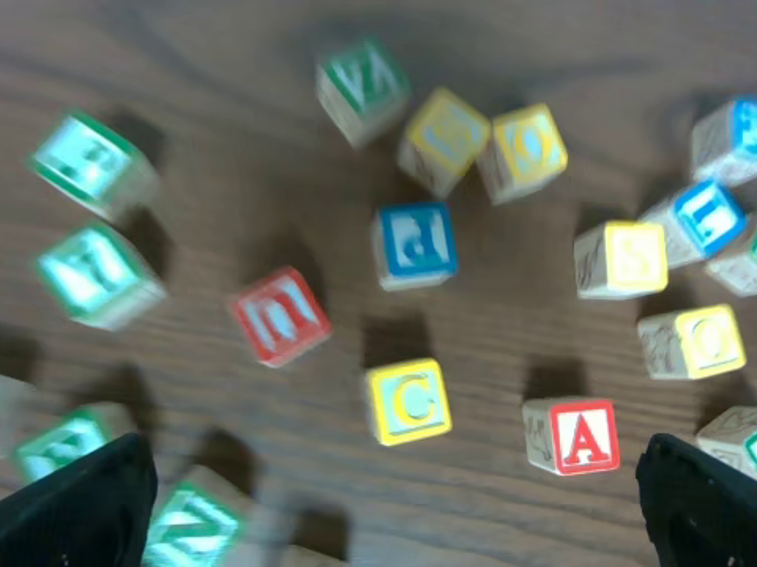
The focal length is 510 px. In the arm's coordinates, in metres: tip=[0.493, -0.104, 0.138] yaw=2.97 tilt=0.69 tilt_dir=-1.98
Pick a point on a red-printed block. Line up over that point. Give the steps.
Red-printed block: at (279, 314)
Spot straight below the gripper: (331, 421)
Error right in the image ≈ -0.025 m
Error up in the image ≈ 0.043 m
Image right, in the arm's axes = (cos(yaw), sin(yaw)) = (cos(2.97), sin(2.97)) = (-0.985, 0.171)
Image up, in the arm's axes = (-sin(yaw), cos(yaw)) = (-0.171, -0.985)
Move = error right × image right + error up × image up = -0.025 × (-0.985, 0.171) + 0.043 × (-0.171, -0.985) = (0.017, -0.047) m
Target = tip + move = (0.493, -0.104) + (0.017, -0.047) = (0.510, -0.151) m
Distance to move = √(0.017² + (-0.047)²) = 0.050 m
Lined up before moving (within 0.02 m)? 0.050 ≥ 0.02, so no
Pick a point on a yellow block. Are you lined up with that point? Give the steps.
Yellow block: at (707, 325)
Spot straight below the gripper: (331, 421)
Error right in the image ≈ 0.169 m
Error up in the image ≈ 0.044 m
Image right, in the arm's axes = (cos(yaw), sin(yaw)) = (cos(2.97), sin(2.97)) = (-0.985, 0.171)
Image up, in the arm's axes = (-sin(yaw), cos(yaw)) = (-0.171, -0.985)
Move = error right × image right + error up × image up = 0.169 × (-0.985, 0.171) + 0.044 × (-0.171, -0.985) = (-0.174, -0.014) m
Target = tip + move = (0.493, -0.104) + (-0.174, -0.014) = (0.319, -0.118) m
Distance to move = √((-0.174)² + (-0.014)²) = 0.175 m
Lined up (within 0.02 m)? 0.175 ≥ 0.02, so no
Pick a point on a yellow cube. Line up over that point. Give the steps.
Yellow cube: at (406, 386)
Spot straight below the gripper: (331, 421)
Error right in the image ≈ 0.027 m
Error up in the image ≈ 0.016 m
Image right, in the arm's axes = (cos(yaw), sin(yaw)) = (cos(2.97), sin(2.97)) = (-0.985, 0.171)
Image up, in the arm's axes = (-sin(yaw), cos(yaw)) = (-0.171, -0.985)
Move = error right × image right + error up × image up = 0.027 × (-0.985, 0.171) + 0.016 × (-0.171, -0.985) = (-0.029, -0.011) m
Target = tip + move = (0.493, -0.104) + (-0.029, -0.011) = (0.464, -0.115) m
Distance to move = √((-0.029)² + (-0.011)²) = 0.031 m
Lined up before moving (within 0.02 m)? 0.031 ≥ 0.02, so no
